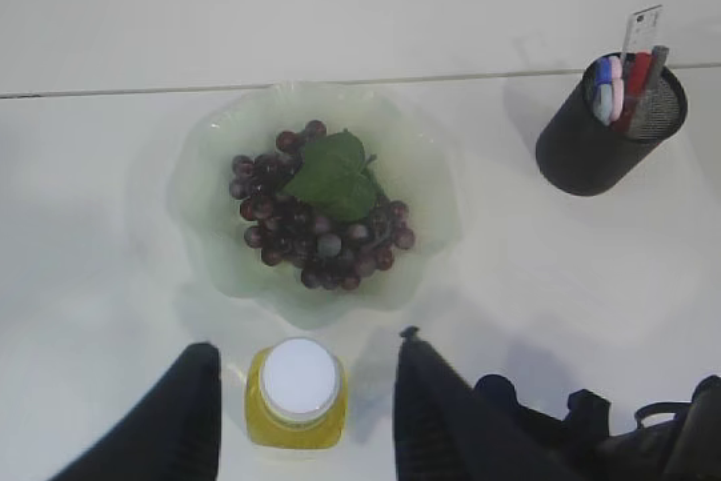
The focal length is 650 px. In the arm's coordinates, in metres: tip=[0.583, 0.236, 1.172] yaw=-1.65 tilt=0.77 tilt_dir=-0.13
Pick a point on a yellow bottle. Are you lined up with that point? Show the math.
Yellow bottle: at (296, 399)
Spot straight below the gripper: (271, 473)
Offset right in the image ≈ 0.008 m
Offset up in the image ≈ 0.027 m
Image right, in the arm's axes = (cos(yaw), sin(yaw)) = (cos(-1.65), sin(-1.65)) = (-0.079, -0.997)
Image up, in the arm's axes = (-sin(yaw), cos(yaw)) = (0.997, -0.079)
Move = offset right × image right + offset up × image up = 0.008 × (-0.079, -0.997) + 0.027 × (0.997, -0.079) = (0.026, -0.010) m
Target = tip + move = (0.583, 0.236) + (0.026, -0.010) = (0.609, 0.226) m
Distance to move = √(0.026² + (-0.010)²) = 0.028 m
Lined up (within 0.02 m)? 0.028 ≥ 0.02, so no
